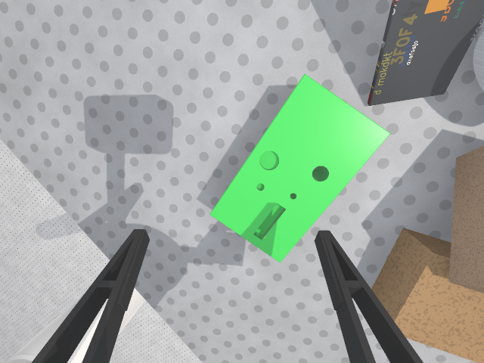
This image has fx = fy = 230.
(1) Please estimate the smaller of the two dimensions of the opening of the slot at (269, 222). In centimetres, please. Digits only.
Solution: 0.7
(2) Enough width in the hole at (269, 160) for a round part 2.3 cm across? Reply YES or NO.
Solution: NO.
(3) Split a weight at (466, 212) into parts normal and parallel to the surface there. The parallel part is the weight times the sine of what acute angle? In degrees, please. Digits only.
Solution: 90
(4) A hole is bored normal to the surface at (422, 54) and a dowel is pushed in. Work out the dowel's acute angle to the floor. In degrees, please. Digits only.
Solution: 50
